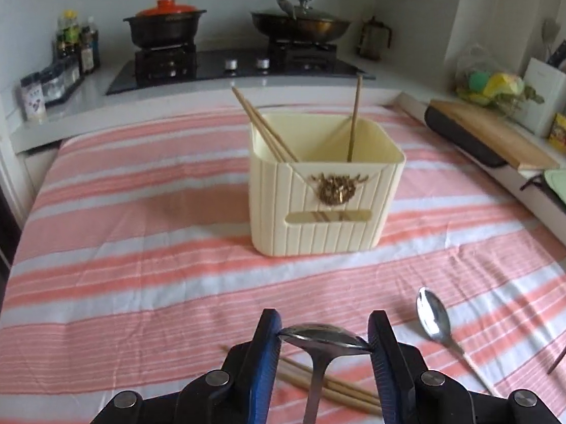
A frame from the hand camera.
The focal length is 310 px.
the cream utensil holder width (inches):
6.1
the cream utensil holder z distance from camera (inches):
12.6
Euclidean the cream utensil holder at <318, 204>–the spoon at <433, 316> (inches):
6.8
